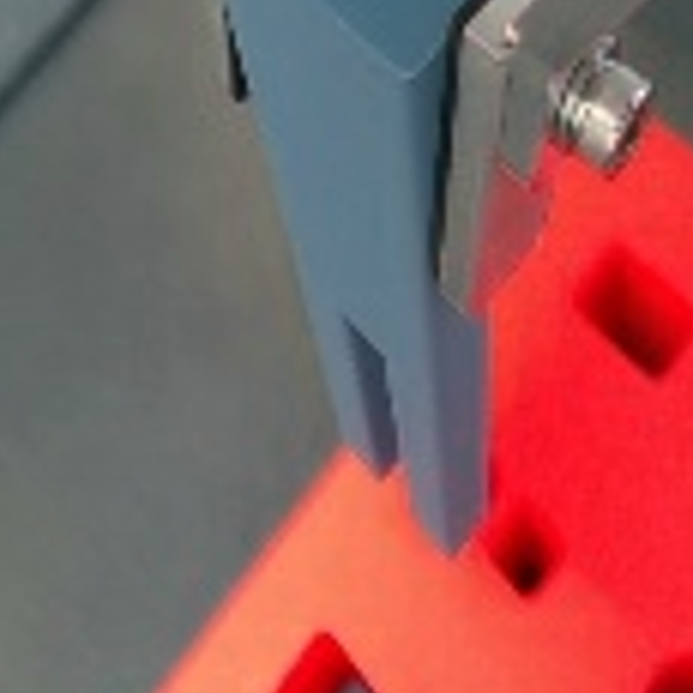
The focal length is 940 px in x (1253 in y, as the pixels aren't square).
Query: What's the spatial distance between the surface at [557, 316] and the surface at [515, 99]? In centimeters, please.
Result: 21 cm
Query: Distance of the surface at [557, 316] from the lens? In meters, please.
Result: 0.31 m
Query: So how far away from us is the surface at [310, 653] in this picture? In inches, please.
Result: 11 in
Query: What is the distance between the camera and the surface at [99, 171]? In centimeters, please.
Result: 43 cm
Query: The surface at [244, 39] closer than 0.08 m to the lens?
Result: Nope
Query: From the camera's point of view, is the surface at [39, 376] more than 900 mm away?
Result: Nope
